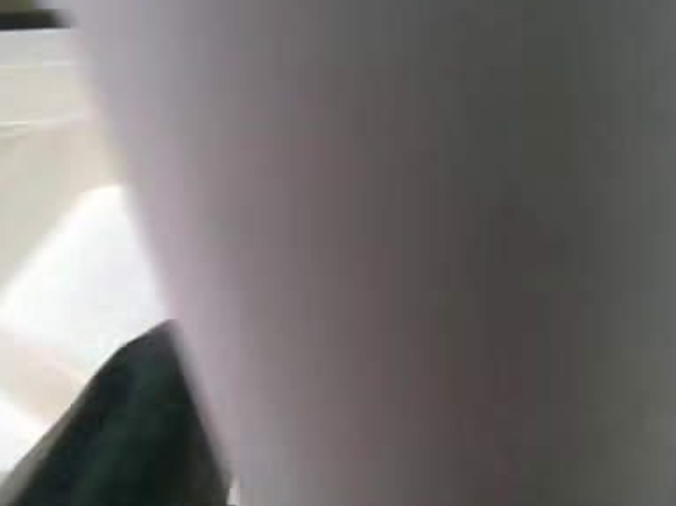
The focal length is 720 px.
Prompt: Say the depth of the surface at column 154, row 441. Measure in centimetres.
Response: Estimated at 6.6 centimetres.

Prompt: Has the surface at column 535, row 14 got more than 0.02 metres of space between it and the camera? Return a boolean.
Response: true

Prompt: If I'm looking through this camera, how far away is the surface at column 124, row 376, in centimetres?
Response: About 7.1 centimetres.

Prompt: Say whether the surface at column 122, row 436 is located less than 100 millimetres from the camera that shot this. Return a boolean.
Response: true

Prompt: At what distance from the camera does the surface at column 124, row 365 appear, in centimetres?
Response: That's 7.3 centimetres.

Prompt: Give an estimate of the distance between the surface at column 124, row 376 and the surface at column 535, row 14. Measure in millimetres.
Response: Somewhere around 50 millimetres.

